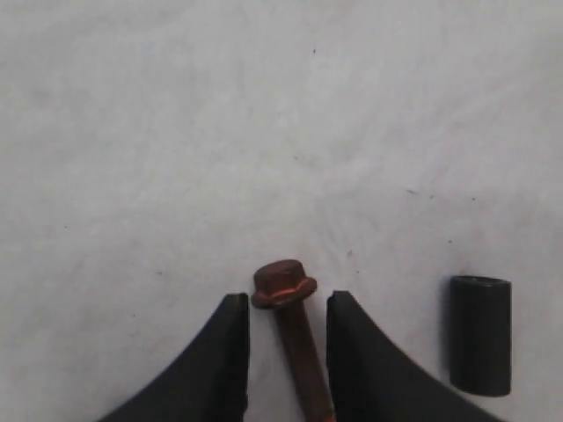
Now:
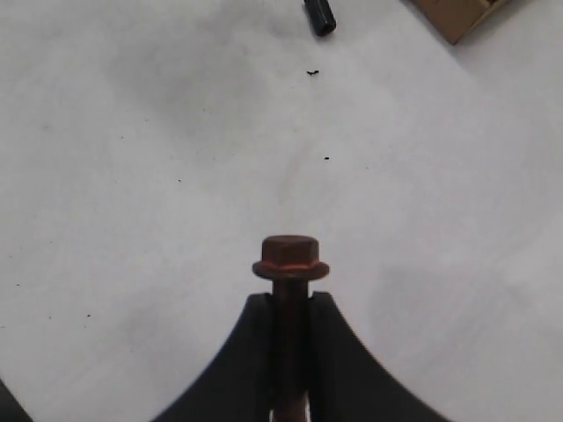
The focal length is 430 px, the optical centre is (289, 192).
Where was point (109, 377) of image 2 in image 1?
out of view
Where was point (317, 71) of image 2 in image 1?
out of view
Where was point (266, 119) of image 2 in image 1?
out of view
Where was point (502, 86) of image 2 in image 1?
out of view
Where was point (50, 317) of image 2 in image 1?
out of view
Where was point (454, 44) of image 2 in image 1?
out of view
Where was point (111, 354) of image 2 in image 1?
out of view
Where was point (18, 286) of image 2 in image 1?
out of view
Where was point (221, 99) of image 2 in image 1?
out of view
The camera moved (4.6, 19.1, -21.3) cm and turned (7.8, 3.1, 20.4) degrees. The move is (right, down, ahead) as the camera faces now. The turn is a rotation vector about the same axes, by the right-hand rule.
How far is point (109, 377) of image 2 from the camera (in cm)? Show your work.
Match in image 1: out of view, so can't triangulate
Depth ~ 27.6 cm
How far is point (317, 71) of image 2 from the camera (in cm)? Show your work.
Match in image 1: out of view, so can't triangulate
Depth ~ 34.8 cm
